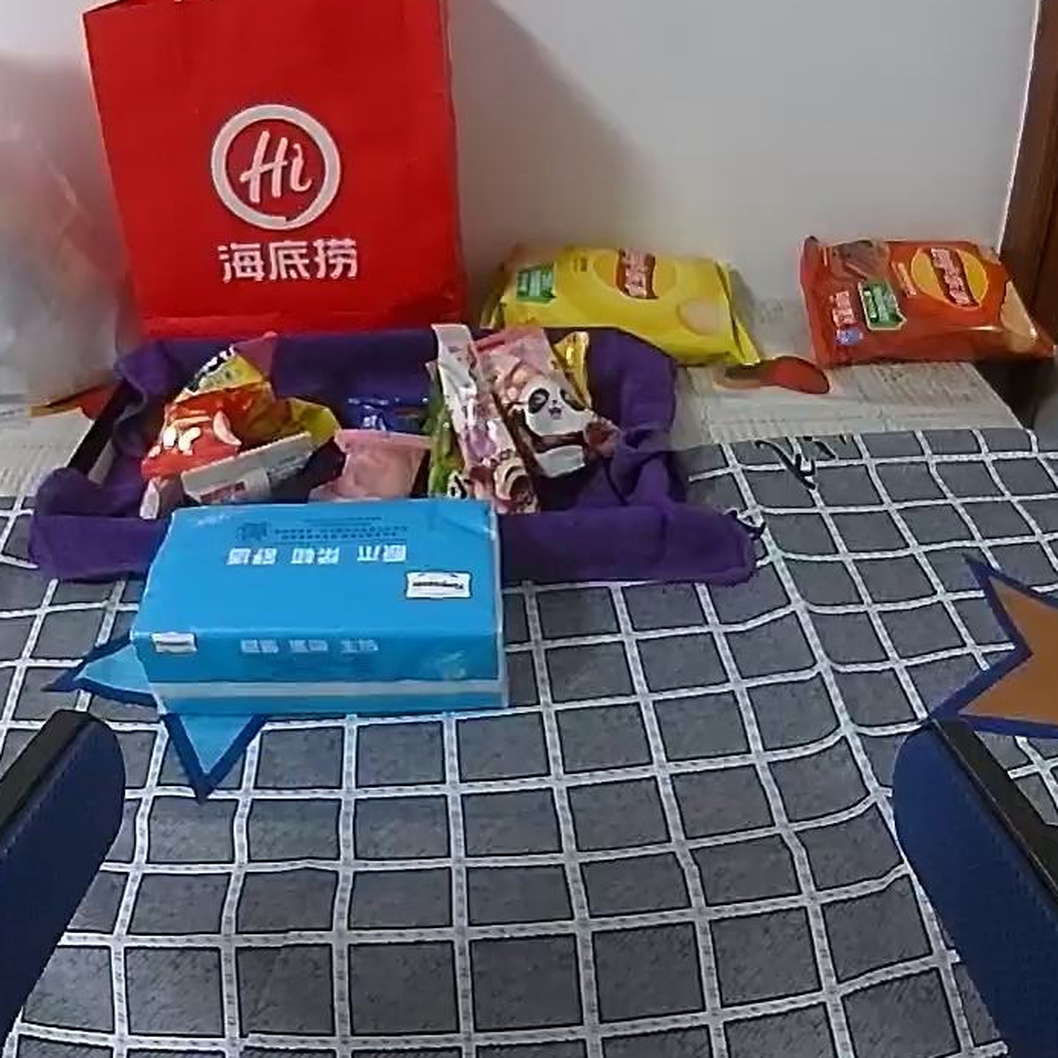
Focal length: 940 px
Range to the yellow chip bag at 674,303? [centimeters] It's roughly 64.8 cm from the lens.
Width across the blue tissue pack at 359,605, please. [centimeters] 9.5 cm, roughly.
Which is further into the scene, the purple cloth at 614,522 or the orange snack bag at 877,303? It's the orange snack bag.
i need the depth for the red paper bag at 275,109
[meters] About 0.541 m from the camera.
